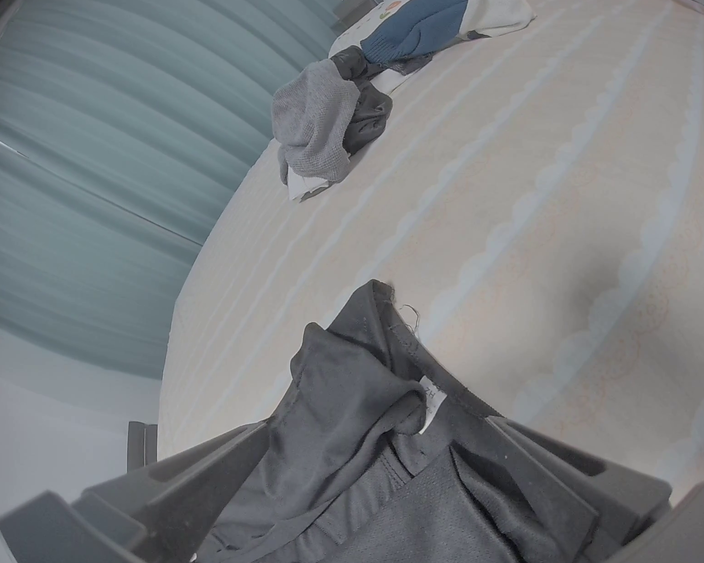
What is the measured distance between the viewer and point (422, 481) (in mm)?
100

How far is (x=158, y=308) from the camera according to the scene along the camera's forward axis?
5.372 feet

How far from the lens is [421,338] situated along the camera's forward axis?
0.489 ft

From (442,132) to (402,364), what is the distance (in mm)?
233

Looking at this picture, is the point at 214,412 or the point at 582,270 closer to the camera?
the point at 582,270

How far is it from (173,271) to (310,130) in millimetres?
1779

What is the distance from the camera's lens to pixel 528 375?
9.7 centimetres

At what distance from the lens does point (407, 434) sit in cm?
12.2

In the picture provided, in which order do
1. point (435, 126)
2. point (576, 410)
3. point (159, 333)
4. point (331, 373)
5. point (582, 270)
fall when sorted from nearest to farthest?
point (576, 410)
point (582, 270)
point (331, 373)
point (435, 126)
point (159, 333)

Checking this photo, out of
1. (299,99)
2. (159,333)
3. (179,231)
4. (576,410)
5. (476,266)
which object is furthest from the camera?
(159,333)

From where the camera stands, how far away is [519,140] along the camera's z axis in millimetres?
152

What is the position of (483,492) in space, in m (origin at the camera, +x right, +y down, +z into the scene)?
(0.061, 0.098, 0.074)

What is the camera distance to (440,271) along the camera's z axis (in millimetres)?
159

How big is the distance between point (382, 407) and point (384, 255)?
0.124 m

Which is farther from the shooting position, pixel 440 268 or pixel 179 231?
pixel 179 231

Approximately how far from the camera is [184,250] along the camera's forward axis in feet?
4.834

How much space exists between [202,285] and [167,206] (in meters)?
0.950

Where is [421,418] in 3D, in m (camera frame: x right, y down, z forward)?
(0.041, 0.081, 0.122)

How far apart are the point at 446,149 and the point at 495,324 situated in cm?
17.4

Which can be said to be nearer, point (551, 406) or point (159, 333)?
point (551, 406)

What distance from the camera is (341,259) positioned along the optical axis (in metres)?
0.241

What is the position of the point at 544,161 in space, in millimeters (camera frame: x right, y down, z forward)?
(138, -93, 132)

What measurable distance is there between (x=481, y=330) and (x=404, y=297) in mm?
63
